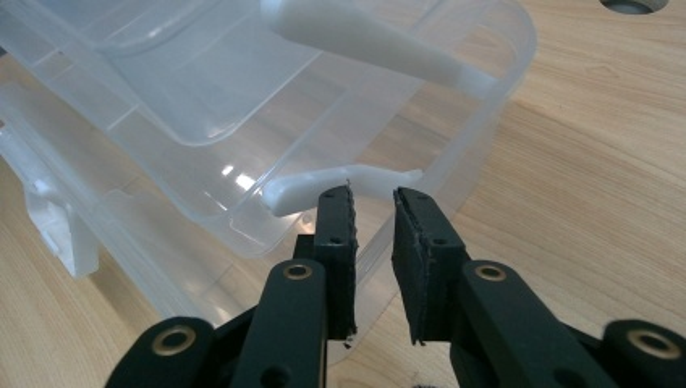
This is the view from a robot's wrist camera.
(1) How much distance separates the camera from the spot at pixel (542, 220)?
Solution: The spot at pixel (542, 220) appears at a camera distance of 8.2 in.
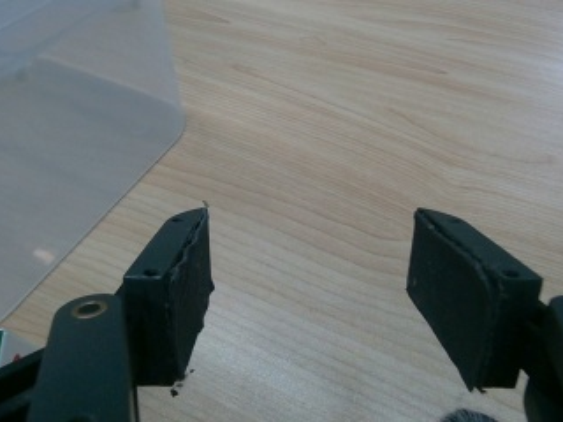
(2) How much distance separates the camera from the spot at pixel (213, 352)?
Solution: The spot at pixel (213, 352) appears at a camera distance of 6.1 in.
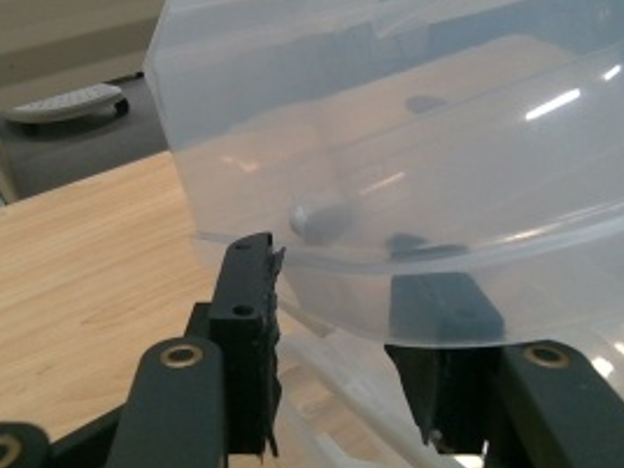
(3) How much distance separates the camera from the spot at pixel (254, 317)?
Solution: The spot at pixel (254, 317) appears at a camera distance of 3.0 in.
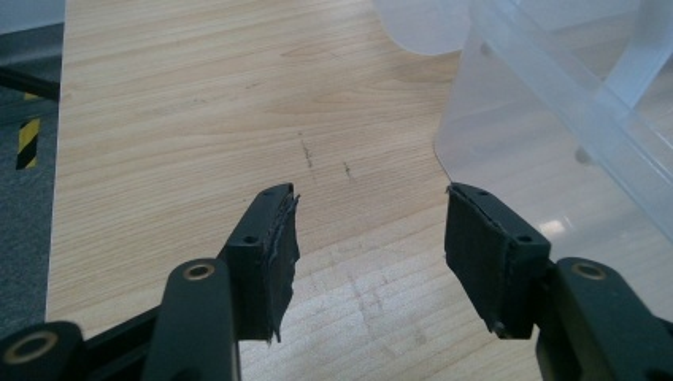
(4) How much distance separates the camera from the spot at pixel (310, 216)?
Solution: The spot at pixel (310, 216) appears at a camera distance of 7.7 in.
